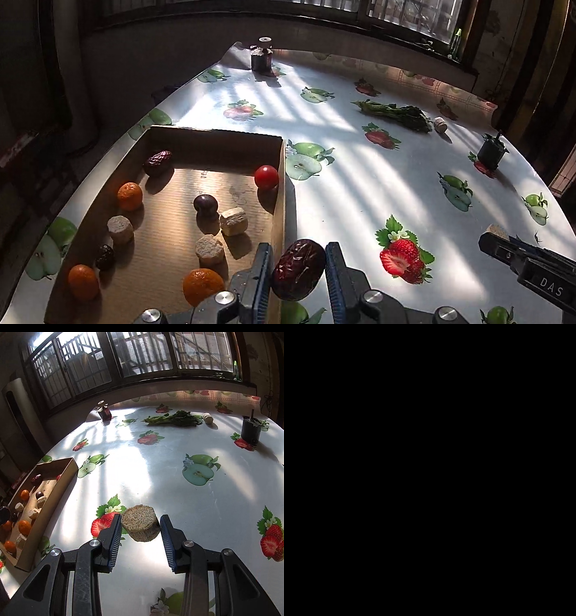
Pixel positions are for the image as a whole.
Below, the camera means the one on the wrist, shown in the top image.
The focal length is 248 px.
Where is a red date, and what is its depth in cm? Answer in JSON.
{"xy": [298, 274], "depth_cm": 10.5}
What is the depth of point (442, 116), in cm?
60.6
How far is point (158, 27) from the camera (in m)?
1.100
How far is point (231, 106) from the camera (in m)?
0.456
